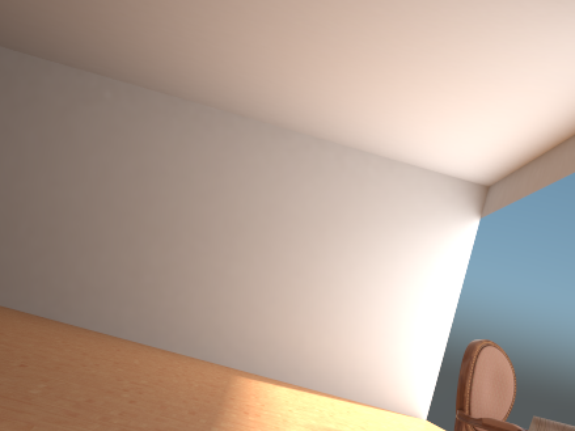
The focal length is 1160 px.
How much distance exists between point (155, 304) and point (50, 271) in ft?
5.72

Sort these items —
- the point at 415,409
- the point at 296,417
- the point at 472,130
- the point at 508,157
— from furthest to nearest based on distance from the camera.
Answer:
the point at 415,409 → the point at 508,157 → the point at 472,130 → the point at 296,417

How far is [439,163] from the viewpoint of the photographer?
1836 cm

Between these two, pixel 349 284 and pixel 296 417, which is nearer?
pixel 296 417

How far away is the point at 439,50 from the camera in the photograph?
39.9 ft

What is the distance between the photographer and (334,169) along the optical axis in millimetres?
19158

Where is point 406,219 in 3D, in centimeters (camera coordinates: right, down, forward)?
(197, 7, 1912)

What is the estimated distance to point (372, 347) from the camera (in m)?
18.9

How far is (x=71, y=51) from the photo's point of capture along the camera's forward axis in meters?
17.9

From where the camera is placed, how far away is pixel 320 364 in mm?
18851

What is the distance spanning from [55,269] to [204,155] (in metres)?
3.02

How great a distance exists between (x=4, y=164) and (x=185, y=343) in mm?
4062

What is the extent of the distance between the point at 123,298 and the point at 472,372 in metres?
14.6

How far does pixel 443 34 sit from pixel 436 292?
8.09 m

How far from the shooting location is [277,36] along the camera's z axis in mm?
13495

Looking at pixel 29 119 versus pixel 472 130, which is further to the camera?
pixel 29 119

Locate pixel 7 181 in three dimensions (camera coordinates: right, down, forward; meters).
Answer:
(-4.47, -0.52, 19.00)

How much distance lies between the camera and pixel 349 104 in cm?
1598

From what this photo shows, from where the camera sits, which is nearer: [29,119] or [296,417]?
[296,417]

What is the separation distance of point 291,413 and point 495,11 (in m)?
4.31

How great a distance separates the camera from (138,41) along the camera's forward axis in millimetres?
15885

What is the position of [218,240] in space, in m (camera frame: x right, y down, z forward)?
(-1.12, 0.41, 18.99)

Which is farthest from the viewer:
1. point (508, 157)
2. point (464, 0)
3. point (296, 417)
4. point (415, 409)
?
point (415, 409)
